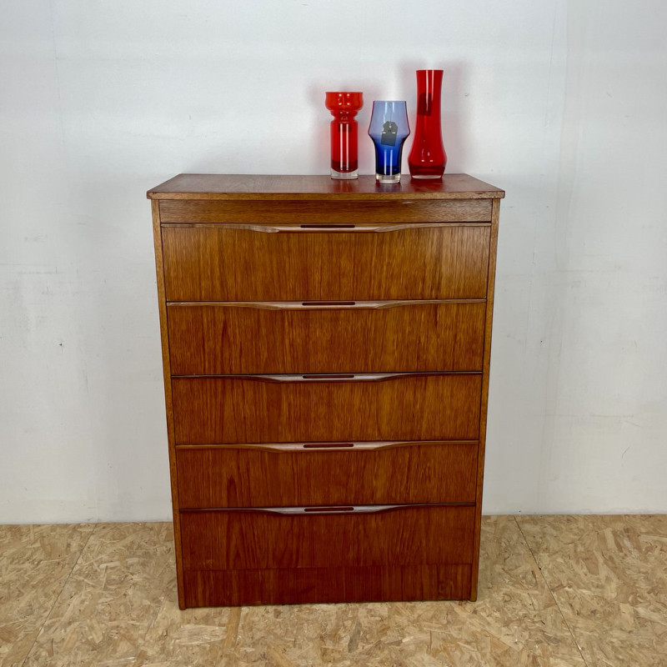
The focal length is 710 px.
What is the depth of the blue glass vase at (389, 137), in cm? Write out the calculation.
Edges: (388, 100), (388, 184)
Physical span ≈ 23.4 cm
Span in the image = 184 - 100 = 84 px
Depth = focal length · physical span / span in the image = 710 · 23.4 / 84 = 197.8 cm
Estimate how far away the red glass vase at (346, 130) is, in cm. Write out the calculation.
Edges: (344, 91), (344, 179)
Physical span ≈ 25.4 cm
Span in the image = 179 - 91 = 88 px
Depth = focal length · physical span / span in the image = 710 · 25.4 / 88 = 204.9 cm
